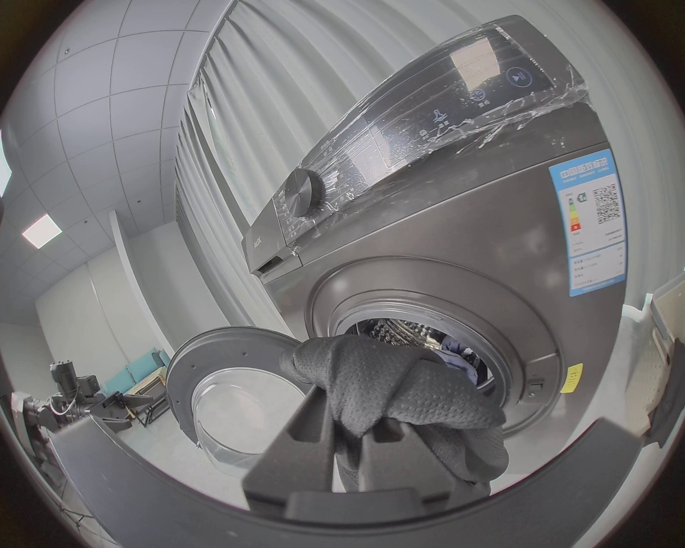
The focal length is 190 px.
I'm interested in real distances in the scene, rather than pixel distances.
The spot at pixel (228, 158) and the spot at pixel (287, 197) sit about 1.376 m from each other.
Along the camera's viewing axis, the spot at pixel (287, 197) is 0.223 m out.
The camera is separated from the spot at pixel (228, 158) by 1.090 m.
